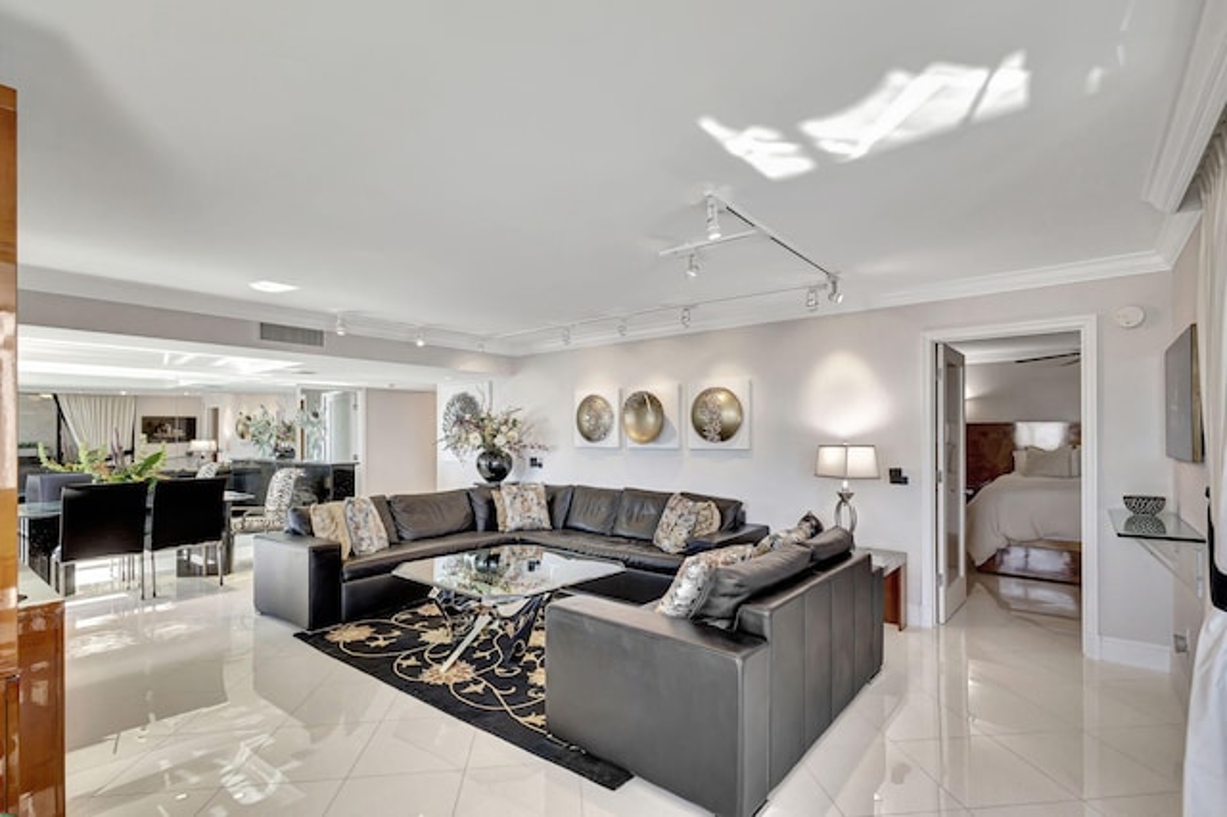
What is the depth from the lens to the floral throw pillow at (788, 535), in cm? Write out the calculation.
Edges: (759, 553), (819, 517)
Actual size parallel to the image plane ≈ 36.9 cm
Apparent size = √((819 − 759)² + (553 − 517)²) = 70 px
Focal length ≈ 600 px
Depth = focal length × actual size ÷ apparent size = 600 × 36.9 ÷ 70 = 316.3 cm
